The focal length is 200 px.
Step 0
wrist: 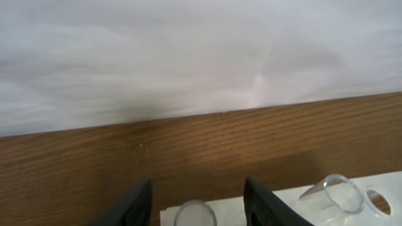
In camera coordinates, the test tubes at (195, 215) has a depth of 19.8 cm.
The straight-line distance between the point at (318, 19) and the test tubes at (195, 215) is 23.5 cm.
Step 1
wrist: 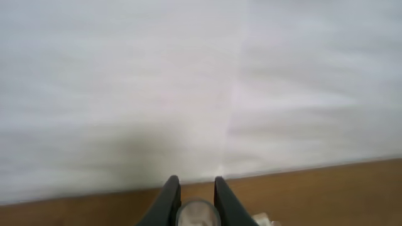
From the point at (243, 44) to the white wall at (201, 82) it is 9.0 cm.
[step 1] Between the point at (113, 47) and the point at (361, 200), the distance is 63.2 cm.
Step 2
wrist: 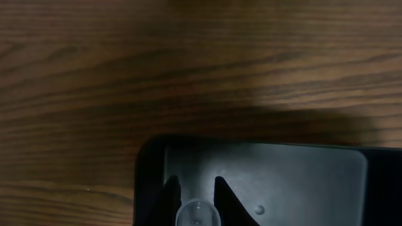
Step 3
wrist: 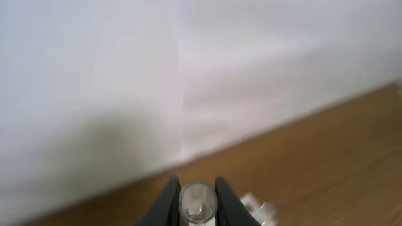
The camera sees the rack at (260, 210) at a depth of 31.0 cm.
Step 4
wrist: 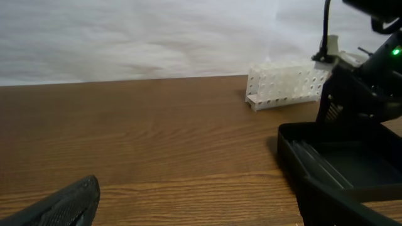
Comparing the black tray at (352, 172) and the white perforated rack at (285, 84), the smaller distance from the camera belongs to the black tray.
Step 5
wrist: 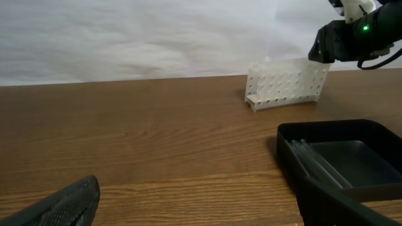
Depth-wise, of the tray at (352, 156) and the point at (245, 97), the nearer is the tray at (352, 156).
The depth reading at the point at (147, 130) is 40.5 cm.
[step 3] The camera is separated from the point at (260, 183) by 43.5 cm.
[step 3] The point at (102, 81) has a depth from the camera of 25.6 cm.
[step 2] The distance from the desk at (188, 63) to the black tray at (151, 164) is 9.0 cm.
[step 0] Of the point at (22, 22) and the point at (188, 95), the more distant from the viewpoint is the point at (188, 95).
